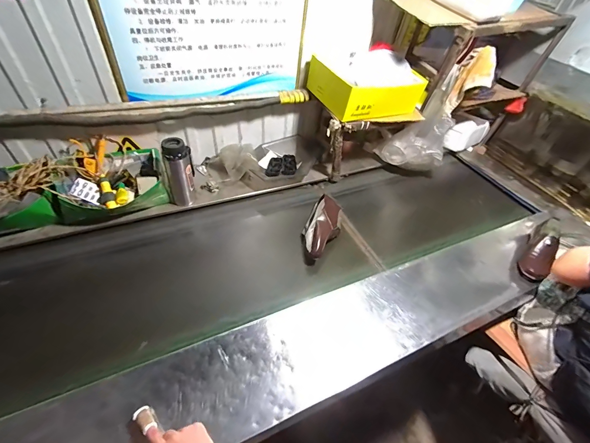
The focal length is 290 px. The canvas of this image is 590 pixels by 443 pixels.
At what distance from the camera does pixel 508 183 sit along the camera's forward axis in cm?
129.2

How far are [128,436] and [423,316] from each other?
71.8 cm

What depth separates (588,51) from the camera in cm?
109.9

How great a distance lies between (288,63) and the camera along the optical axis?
1060 millimetres

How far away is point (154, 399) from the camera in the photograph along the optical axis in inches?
23.80

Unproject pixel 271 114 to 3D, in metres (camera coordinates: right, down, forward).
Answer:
(-0.093, -0.431, 1.185)

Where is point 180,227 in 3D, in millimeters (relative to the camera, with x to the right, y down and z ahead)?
(-388, 19, 999)

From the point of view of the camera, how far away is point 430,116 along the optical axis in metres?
1.094

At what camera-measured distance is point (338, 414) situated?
1397 mm

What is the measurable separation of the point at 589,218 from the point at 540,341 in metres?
0.792

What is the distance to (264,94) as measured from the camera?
110.1 centimetres

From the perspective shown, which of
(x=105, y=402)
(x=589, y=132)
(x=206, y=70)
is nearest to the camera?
(x=105, y=402)

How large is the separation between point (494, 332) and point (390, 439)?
697 mm

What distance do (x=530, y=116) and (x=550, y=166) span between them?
33.8 centimetres

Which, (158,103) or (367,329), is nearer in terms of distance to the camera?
(367,329)

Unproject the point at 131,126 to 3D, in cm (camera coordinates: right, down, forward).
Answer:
(-58.2, -33.9, 105.0)

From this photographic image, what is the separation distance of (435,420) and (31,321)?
152.6 cm

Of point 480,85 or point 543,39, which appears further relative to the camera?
point 543,39

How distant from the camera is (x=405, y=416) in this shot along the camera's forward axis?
1.305 metres

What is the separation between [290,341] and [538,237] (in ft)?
2.863

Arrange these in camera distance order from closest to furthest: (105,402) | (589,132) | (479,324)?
(105,402) < (479,324) < (589,132)

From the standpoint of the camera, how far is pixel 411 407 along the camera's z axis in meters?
1.313
